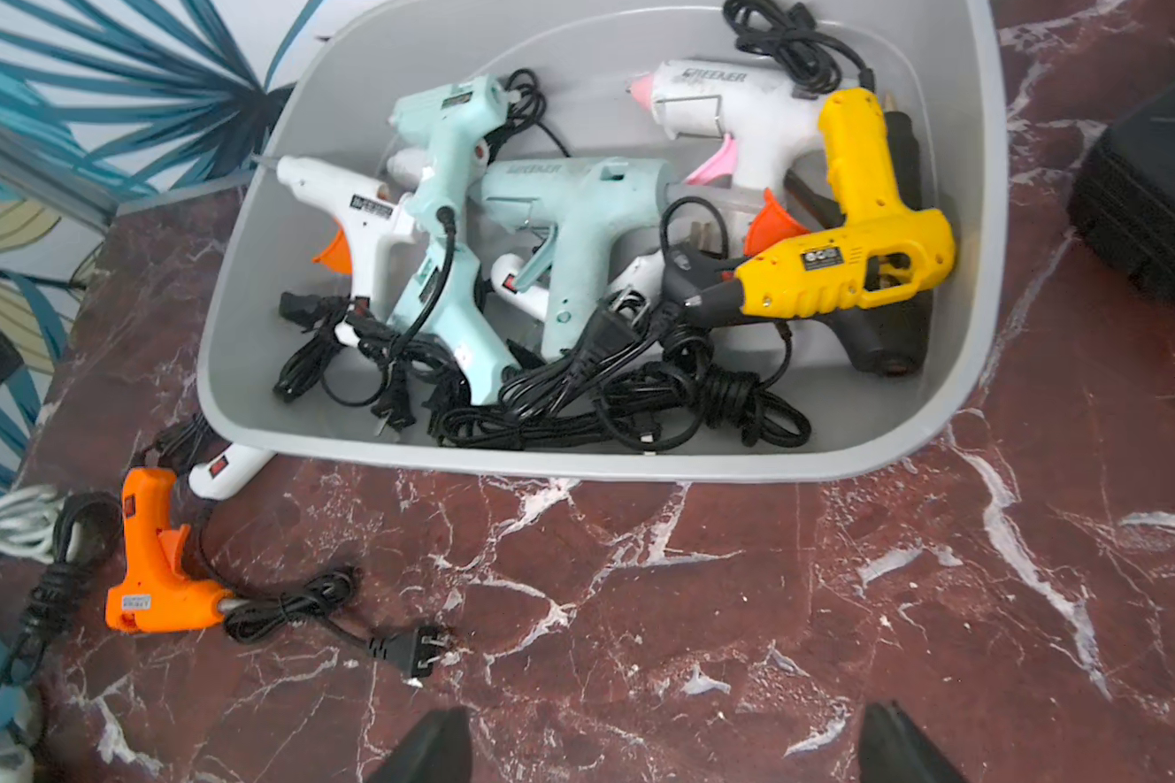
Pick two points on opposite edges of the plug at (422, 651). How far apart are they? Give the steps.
True span ≈ 4.0 cm
Opposite edges: (384, 661), (450, 644)
Span in pixels = √((450 − 384)² + (661 − 644)²) = 68 px
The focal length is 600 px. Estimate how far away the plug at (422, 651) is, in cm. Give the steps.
Depth = focal length × true span / span in pixels = 600 × 4.0 / 68 = 35.3 cm
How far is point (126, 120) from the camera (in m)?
0.568
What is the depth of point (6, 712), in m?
0.432
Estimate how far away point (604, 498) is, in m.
0.366
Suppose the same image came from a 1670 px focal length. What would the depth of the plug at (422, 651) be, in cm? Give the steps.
Depth = focal length × true span / span in pixels = 1670 × 4.0 / 68 = 98.2 cm
